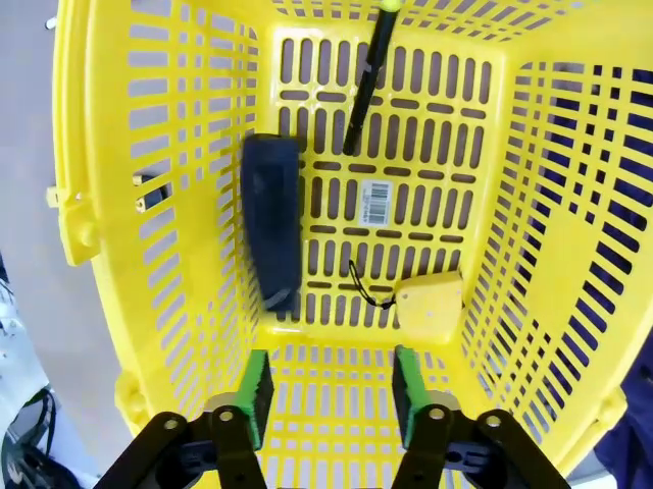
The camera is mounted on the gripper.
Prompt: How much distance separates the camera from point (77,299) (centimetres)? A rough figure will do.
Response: 32 centimetres.

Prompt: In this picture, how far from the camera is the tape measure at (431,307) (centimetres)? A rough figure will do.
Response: 28 centimetres.

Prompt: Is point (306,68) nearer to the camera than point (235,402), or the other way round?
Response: Point (235,402).

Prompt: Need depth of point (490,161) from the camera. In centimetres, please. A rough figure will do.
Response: 23 centimetres.

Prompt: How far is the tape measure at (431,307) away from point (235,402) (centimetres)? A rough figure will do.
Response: 20 centimetres.

